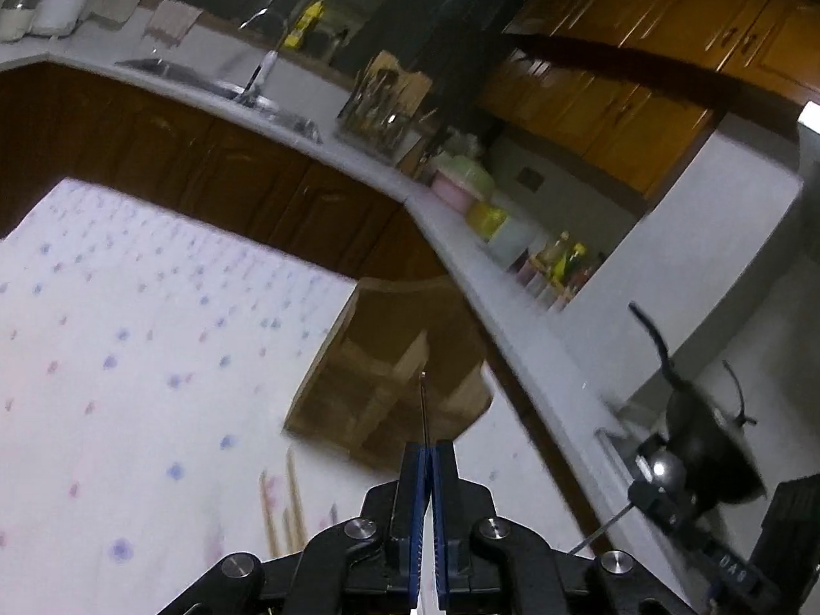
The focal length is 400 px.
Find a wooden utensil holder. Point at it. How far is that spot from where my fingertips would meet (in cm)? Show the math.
Where the fingertips would meet: at (422, 455), depth ≈ 13.1 cm
Wooden utensil holder: at (391, 379), depth ≈ 31.9 cm
Forward = object depth − fingertip depth = 31.9 − 13.1 = 18.8 cm
Right of the fingertips ≈ -2.5 cm
Down from the fingertips ≈ -1.2 cm
Total distance = √(forward² + right² + down²) = √(18.8² + (-2.5)² + (-1.2)²) = 19.0 cm
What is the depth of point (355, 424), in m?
0.348
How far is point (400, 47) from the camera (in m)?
1.461
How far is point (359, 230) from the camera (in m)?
1.354
